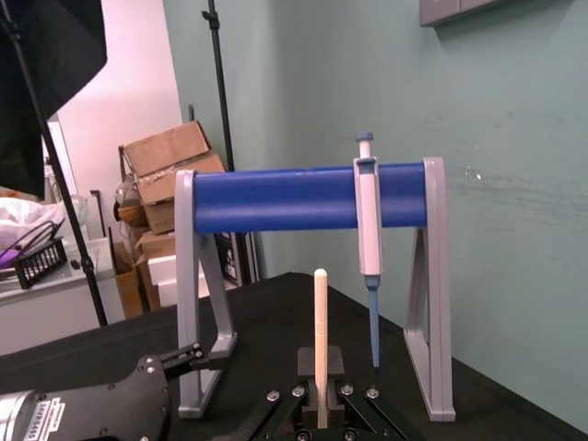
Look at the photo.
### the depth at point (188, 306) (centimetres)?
Point (188, 306) lies at roughly 40.6 cm from the camera.

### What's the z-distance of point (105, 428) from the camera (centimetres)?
Point (105, 428) appears at a camera distance of 26.5 cm.

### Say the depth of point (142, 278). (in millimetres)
In camera coordinates, point (142, 278) has a depth of 2017 mm.

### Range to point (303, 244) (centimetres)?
The camera is separated from point (303, 244) by 135.6 cm.

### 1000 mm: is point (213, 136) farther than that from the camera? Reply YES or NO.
YES

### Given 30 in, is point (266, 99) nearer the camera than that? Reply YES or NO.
NO

